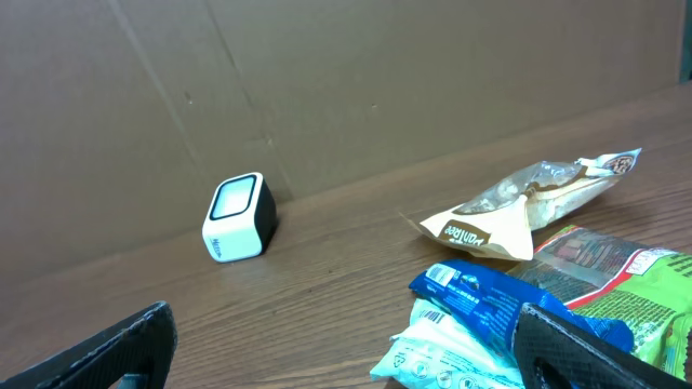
How far does the tan packet at <483, 227> lie from the point of view of this shot? Use a full sentence.

The distance between the lens and the tan packet at <483, 227> is 33.8 centimetres.

sideways move needed to align with the blue packet at <481, 295>? Use a full sentence.

Measured sideways from the fingers, the position of the blue packet at <481, 295> is 10.0 centimetres to the right.

Forward distance along the gripper's pointing direction, fingertips to the blue packet at <481, 295>? Use a full sentence.

The gripper's remaining advance to be level with the blue packet at <481, 295> is 12.9 centimetres.

To get my fingers lined up with the tan packet at <483, 227>, which way and how far do I move sideways? Use a full sentence.

The arm's lateral step to align the jaws with the tan packet at <483, 227> is 13.4 centimetres to the right.

